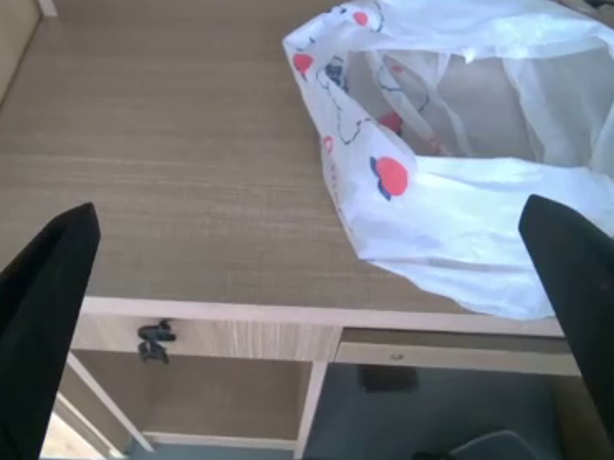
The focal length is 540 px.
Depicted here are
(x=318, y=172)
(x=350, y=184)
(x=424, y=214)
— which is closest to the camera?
(x=424, y=214)

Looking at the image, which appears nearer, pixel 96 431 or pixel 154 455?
pixel 96 431

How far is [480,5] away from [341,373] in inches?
30.97

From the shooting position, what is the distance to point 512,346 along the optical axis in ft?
1.616

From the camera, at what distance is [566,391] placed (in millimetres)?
1072

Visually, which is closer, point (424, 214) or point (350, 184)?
point (424, 214)

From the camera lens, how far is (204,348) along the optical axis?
1.619 feet

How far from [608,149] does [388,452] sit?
741mm

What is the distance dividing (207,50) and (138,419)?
0.601 m

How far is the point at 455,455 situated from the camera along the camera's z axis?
103.4 centimetres

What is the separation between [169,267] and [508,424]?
897 millimetres

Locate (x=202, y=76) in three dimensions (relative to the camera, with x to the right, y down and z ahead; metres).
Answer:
(-0.100, -0.146, 0.523)

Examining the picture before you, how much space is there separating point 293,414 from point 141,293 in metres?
0.607

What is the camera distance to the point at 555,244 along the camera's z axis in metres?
0.116

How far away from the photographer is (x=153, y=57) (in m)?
0.536

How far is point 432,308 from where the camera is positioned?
0.394 m

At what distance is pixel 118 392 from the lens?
2.441ft

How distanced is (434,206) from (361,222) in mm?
56

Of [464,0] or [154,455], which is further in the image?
[154,455]

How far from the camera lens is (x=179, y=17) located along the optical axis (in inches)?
22.63

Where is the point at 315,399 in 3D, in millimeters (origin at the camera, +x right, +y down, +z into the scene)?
(9, 211, 684)

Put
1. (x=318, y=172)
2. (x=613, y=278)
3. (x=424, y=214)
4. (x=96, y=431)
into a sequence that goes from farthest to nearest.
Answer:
1. (x=96, y=431)
2. (x=318, y=172)
3. (x=424, y=214)
4. (x=613, y=278)

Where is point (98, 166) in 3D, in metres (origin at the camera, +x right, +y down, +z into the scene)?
(-0.176, -0.053, 0.452)
